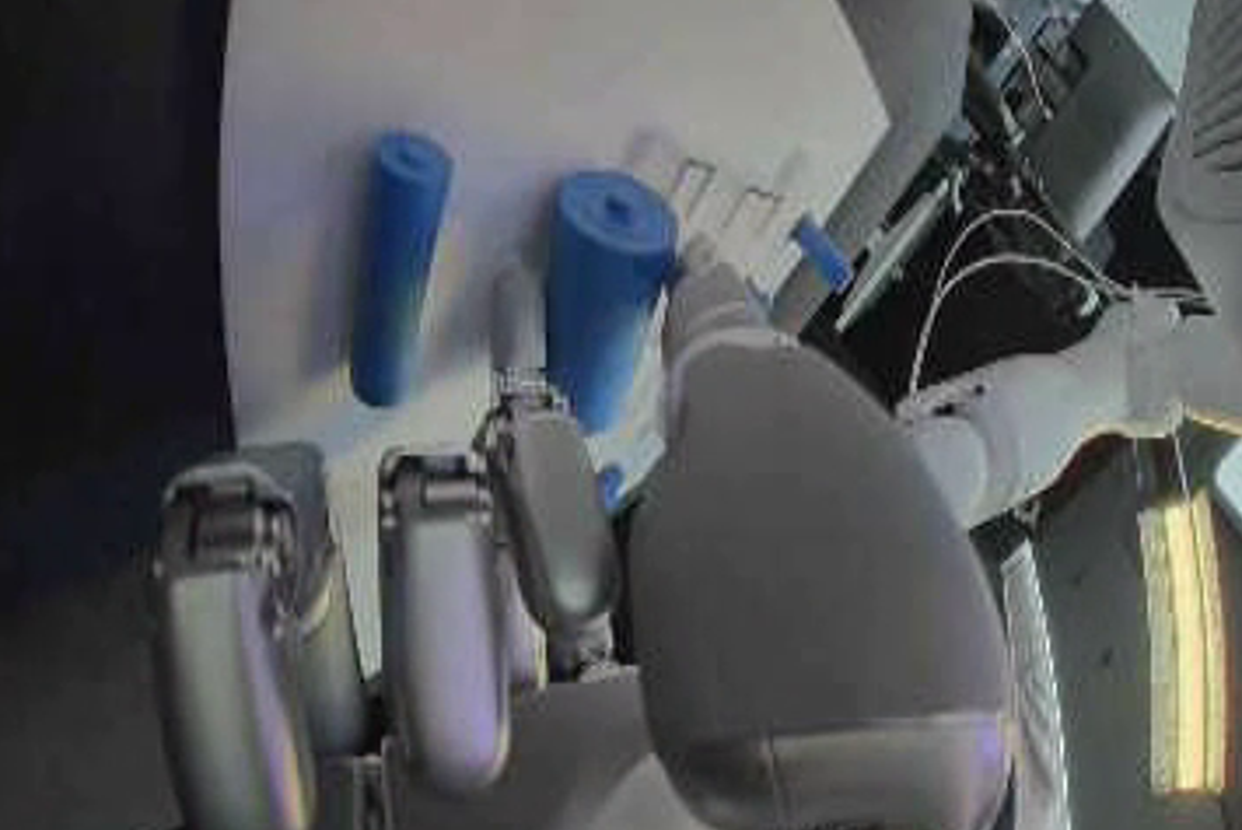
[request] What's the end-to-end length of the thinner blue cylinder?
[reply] 4.7 centimetres
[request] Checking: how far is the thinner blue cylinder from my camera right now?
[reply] 7.8 centimetres
